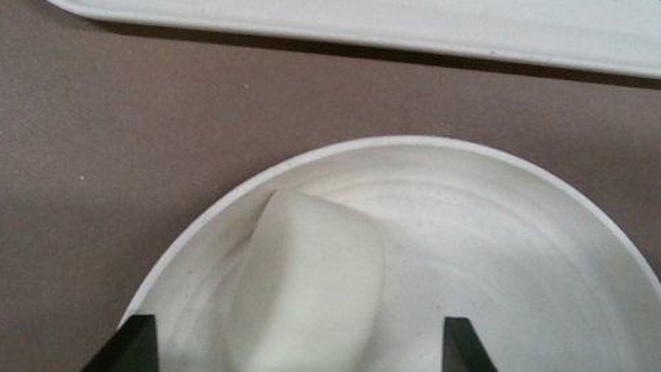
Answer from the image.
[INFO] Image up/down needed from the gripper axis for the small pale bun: up
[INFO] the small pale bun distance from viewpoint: 13.9 centimeters
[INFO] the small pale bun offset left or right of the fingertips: right 0.3 centimeters
